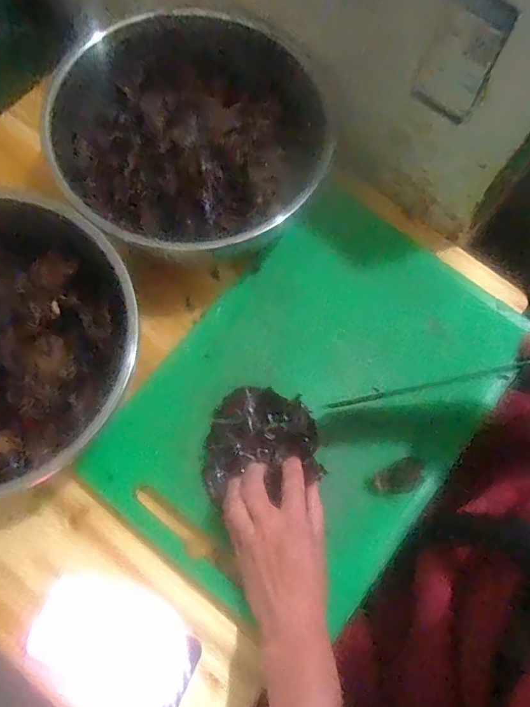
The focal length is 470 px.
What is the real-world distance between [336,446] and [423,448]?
0.312ft

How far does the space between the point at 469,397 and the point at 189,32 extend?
51.9 cm

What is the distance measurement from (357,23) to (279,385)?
36.5cm

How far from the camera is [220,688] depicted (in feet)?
1.451

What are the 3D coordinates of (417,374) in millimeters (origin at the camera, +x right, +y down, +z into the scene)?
(177, 26, 546)

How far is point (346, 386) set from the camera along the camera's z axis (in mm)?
538

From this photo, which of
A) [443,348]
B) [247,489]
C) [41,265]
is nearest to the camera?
[247,489]

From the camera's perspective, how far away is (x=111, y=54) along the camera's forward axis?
0.568 meters

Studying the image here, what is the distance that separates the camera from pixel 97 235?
482mm

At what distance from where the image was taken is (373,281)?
57.9 centimetres

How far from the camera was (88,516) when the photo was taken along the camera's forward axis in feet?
1.614

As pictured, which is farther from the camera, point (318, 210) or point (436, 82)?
point (318, 210)

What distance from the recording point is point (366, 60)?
0.530m

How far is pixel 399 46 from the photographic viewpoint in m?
0.494

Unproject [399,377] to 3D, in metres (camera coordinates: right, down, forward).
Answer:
(0.155, 0.029, 0.546)

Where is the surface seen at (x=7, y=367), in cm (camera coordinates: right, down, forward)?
(-26.0, 1.6, 48.2)

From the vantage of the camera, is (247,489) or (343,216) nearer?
(247,489)

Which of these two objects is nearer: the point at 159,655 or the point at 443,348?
the point at 159,655

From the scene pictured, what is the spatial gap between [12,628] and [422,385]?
50.2 centimetres

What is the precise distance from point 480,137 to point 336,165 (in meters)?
0.191

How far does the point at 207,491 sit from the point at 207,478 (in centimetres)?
1.4

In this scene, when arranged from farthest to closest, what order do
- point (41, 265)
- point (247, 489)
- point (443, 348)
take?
point (443, 348) > point (41, 265) > point (247, 489)

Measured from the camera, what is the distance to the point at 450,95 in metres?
0.498
